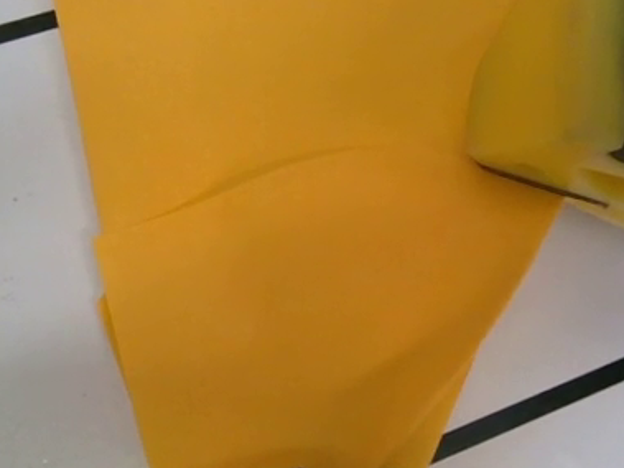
Query: So how far away from us is the spot at pixel (387, 238) in this picture?
Result: 117 millimeters
Query: How far is the spot at pixel (603, 162) from me, looking through this camera?
Result: 67 millimeters
Query: Camera distance of the spot at pixel (43, 453)?
Result: 107 millimeters
Query: Between the spot at pixel (160, 73) and the spot at pixel (387, 238), what's the distance?
Result: 53 millimeters
Query: Quick sanity check: the spot at pixel (384, 167) more than 200 millimeters out from the camera? Answer yes or no.
Result: no
